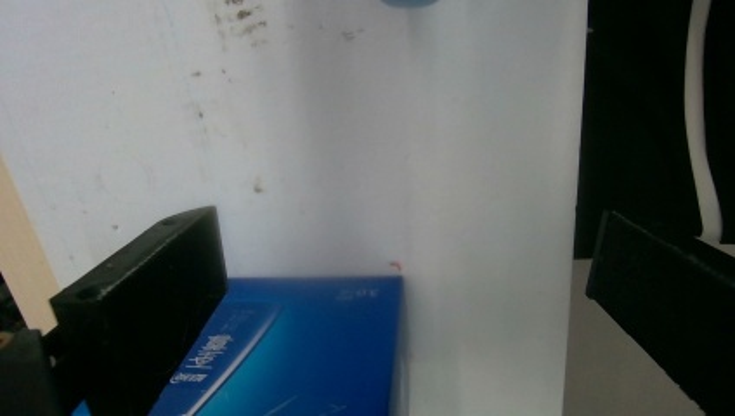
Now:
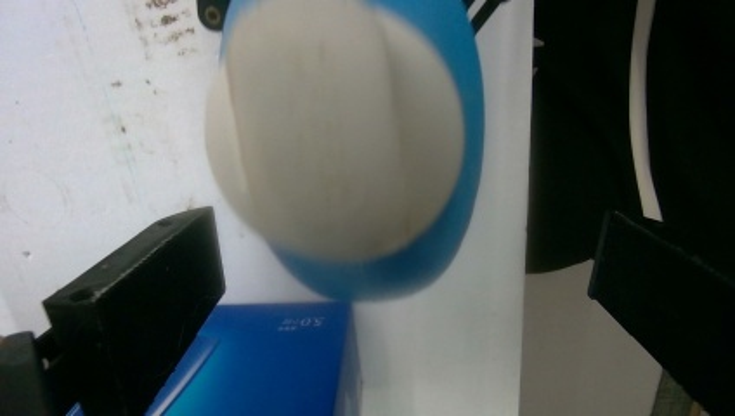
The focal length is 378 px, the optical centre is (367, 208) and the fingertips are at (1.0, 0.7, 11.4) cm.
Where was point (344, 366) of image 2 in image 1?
[397, 345]
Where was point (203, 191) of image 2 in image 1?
[268, 171]
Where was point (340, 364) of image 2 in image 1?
[394, 343]
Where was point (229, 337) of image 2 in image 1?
[291, 304]
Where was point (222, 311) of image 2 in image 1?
[282, 283]
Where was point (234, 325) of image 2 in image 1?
[293, 295]
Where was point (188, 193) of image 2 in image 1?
[254, 172]
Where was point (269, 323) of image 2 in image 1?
[326, 294]
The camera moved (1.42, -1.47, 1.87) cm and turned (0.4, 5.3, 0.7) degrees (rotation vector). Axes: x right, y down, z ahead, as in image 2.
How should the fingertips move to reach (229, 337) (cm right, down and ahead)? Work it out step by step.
Same point in image 1: (291, 304)
Lens distortion: small
With the camera's turn undone = (291, 304) rotated by (-0.4, -5.3, -0.7) degrees = (255, 310)
Disparity in y = 310 - 337 = -27 px
Pixels from centre = 310 - 208 = 102 px
Depth = (focal length × move down - pixels from centre × move ahead) / disparity = (378 × (-1.47) - 102 × 1.87) / (-27) = (-555.66 - 190.74) / (-27) = -746.4 / (-27) = 27.6 cm
Right of the camera = (x - centre x) × depth / focal length = (229 - 367) × 27.6 / 378 = -10.1 cm
Down from the camera = (y - centre y) × depth / focal length = (337 - 208) × 27.6 / 378 = 9.4 cm
From the fingertips = (right, down, depth) - fingertips = (-10.1, 9.4, 27.6) - (1.0, 0.7, 11.4) = (-11.1, 8.7, 16.2) cm
Between the fingers? no
